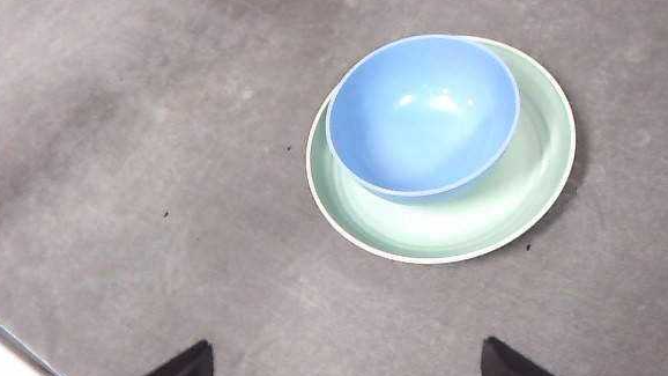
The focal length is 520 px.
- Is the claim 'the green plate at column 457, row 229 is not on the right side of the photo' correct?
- no
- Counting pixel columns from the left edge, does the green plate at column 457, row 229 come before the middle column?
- no
